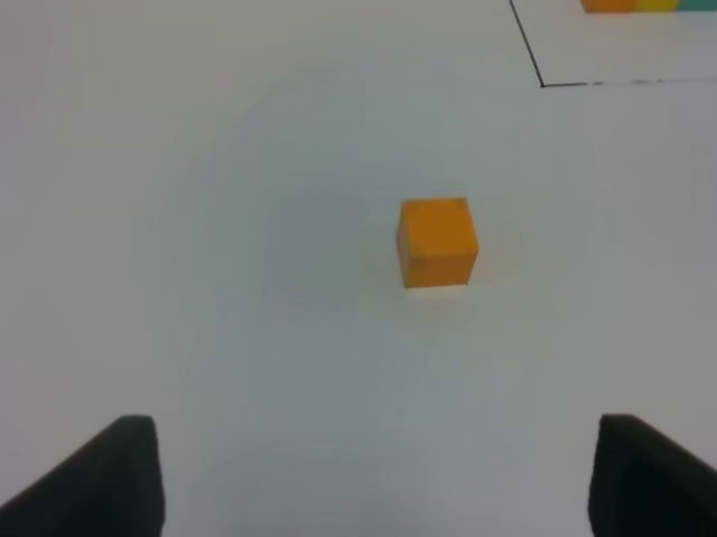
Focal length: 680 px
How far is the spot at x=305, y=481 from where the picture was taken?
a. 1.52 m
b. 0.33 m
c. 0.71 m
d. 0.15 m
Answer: b
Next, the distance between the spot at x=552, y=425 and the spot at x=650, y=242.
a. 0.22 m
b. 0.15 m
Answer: b
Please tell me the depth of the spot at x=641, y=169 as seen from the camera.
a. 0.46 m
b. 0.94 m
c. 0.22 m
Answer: a
